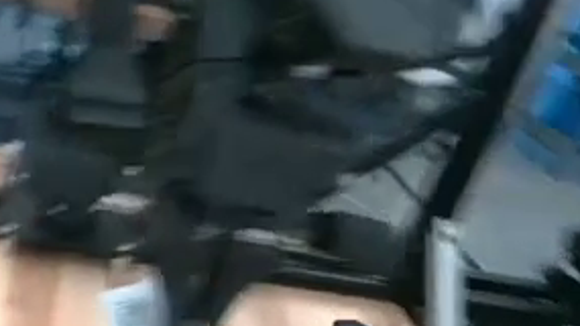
**Question:** Could you estimate how far pixel (178, 231) is from the camera? (Unit: centimeters) A rough figure will do. Leave out the unit.
**Answer:** 30

**Question:** does pixel (320, 286) exceed 33 cm in distance from the camera
True or false?
**Answer:** true

**Question:** distance pixel (497, 125) and pixel (399, 78)
(Unit: centimeters) A rough figure will do. Leave out the unit.
**Answer:** 39

**Question:** i need the depth for pixel (163, 320)
(Unit: centimeters) A rough figure will do. Leave out the unit.
**Answer:** 32

